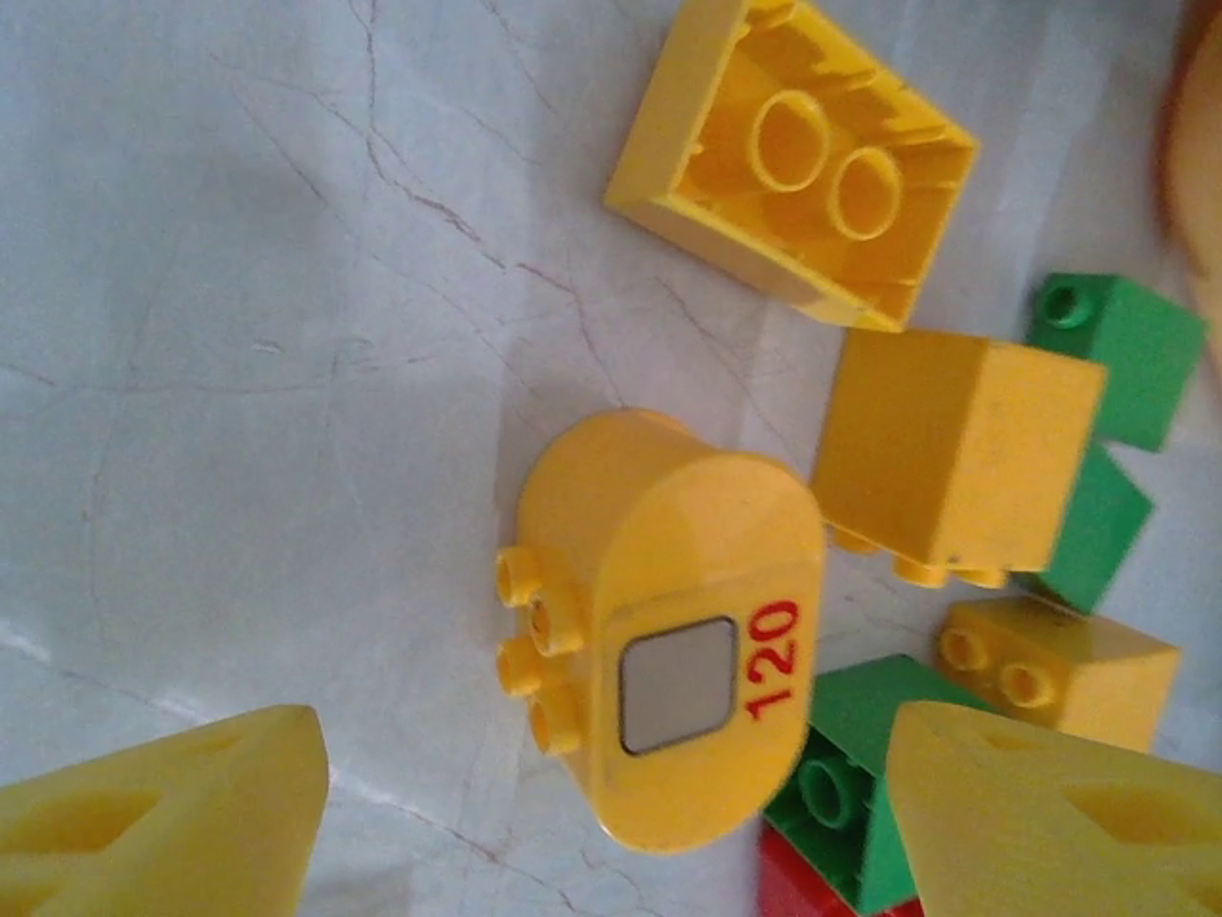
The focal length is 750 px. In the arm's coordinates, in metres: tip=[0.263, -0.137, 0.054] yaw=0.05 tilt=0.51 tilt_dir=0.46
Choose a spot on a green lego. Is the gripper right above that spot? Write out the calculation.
Green lego: pixel (1104, 319)
Going straight down, the gripper lands at: (566, 697)
Gap right in the picture: about 0.124 m
Gap up in the picture: about 0.046 m
Picture right, in the arm's axes = (cos(yaw), sin(yaw)) = (cos(0.05), sin(0.05)) = (0.999, 0.050)
Picture up, in the arm's axes = (-sin(yaw), cos(yaw)) = (-0.050, 0.999)
Move = gap right * picture right + gap up * picture up = 0.124 * (0.999, 0.050) + 0.046 * (-0.050, 0.999) = (0.122, 0.052) m
Target = tip + move = (0.263, -0.137) + (0.122, 0.052) = (0.385, -0.085) m
Distance to move = sqrt(0.122^2 + 0.052^2) = 0.133 m
Lined up (within 0.02 m)? 0.133 >= 0.02, so no
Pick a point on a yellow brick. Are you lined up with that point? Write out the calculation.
Yellow brick: pixel (951, 444)
Going straight down, the gripper lands at: (566, 697)
Gap right in the picture: about 0.067 m
Gap up in the picture: about 0.029 m
Picture right, in the arm's axes = (cos(yaw), sin(yaw)) = (cos(0.05), sin(0.05)) = (0.999, 0.050)
Picture up, in the arm's axes = (-sin(yaw), cos(yaw)) = (-0.050, 0.999)
Move = gap right * picture right + gap up * picture up = 0.067 * (0.999, 0.050) + 0.029 * (-0.050, 0.999) = (0.065, 0.032) m
Target = tip + move = (0.263, -0.137) + (0.065, 0.032) = (0.328, -0.105) m
Distance to move = sqrt(0.065^2 + 0.032^2) = 0.072 m
Lined up (within 0.02 m)? 0.072 >= 0.02, so no
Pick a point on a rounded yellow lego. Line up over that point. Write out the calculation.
Rounded yellow lego: pixel (659, 577)
Going straight down, the gripper lands at: (566, 697)
Gap right in the picture: about 0.011 m
Gap up in the picture: about 0.017 m
Picture right, in the arm's axes = (cos(yaw), sin(yaw)) = (cos(0.05), sin(0.05)) = (0.999, 0.050)
Picture up, in the arm's axes = (-sin(yaw), cos(yaw)) = (-0.050, 0.999)
Move = gap right * picture right + gap up * picture up = 0.011 * (0.999, 0.050) + 0.017 * (-0.050, 0.999) = (0.010, 0.018) m
Target = tip + move = (0.263, -0.137) + (0.010, 0.018) = (0.273, -0.119) m
Distance to move = sqrt(0.010^2 + 0.018^2) = 0.021 m
Lined up before moving (within 0.02 m)? 0.021 >= 0.02, so no
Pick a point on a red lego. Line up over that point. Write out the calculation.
Red lego: pixel (795, 889)
Going straight down, the gripper lands at: (566, 697)
Gap right in the picture: about 0.055 m
Gap up in the picture: about -0.067 m
Picture right, in the arm's axes = (cos(yaw), sin(yaw)) = (cos(0.05), sin(0.05)) = (0.999, 0.050)
Picture up, in the arm's axes = (-sin(yaw), cos(yaw)) = (-0.050, 0.999)
Move = gap right * picture right + gap up * picture up = 0.055 * (0.999, 0.050) + (-0.067) * (-0.050, 0.999) = (0.058, -0.064) m
Target = tip + move = (0.263, -0.137) + (0.058, -0.064) = (0.321, -0.201) m
Distance to move = sqrt(0.058^2 + (-0.064)^2) = 0.086 m
Lined up before moving (within 0.02 m)? 0.086 >= 0.02, so no
